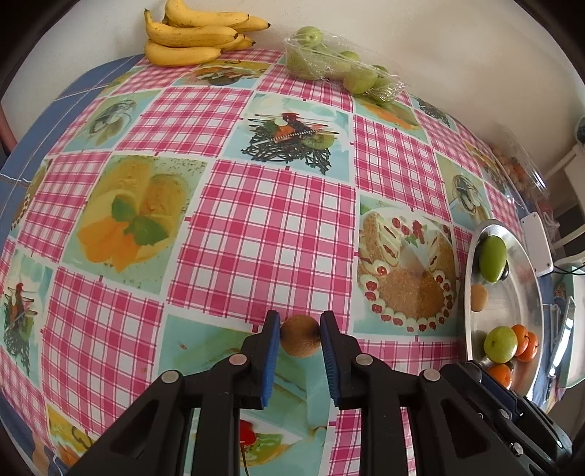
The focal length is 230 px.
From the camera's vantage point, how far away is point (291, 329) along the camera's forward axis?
0.120 metres

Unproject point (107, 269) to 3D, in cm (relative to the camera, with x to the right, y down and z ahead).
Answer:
(-13.8, 0.8, 12.1)

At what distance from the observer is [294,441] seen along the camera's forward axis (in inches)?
4.27

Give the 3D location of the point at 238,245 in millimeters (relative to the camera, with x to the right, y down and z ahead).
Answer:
(-39, -9, 148)

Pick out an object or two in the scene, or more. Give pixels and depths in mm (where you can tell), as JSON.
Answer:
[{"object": "steel tray", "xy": [523, 257]}, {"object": "small brown round fruit", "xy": [300, 336], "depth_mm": 118}]

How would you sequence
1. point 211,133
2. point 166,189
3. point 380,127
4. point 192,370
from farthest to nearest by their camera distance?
point 380,127 > point 211,133 > point 166,189 > point 192,370

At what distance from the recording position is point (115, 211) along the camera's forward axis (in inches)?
5.34

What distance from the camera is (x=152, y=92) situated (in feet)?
0.619

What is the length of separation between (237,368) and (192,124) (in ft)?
0.718

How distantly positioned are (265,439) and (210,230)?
14.4cm

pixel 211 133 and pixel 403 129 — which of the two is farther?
pixel 403 129

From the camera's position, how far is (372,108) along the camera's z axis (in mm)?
244

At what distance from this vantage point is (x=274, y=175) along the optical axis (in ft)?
0.565

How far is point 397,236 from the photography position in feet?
0.581

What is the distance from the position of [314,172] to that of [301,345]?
0.138 m

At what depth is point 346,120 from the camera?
220 mm

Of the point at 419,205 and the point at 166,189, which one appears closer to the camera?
the point at 166,189
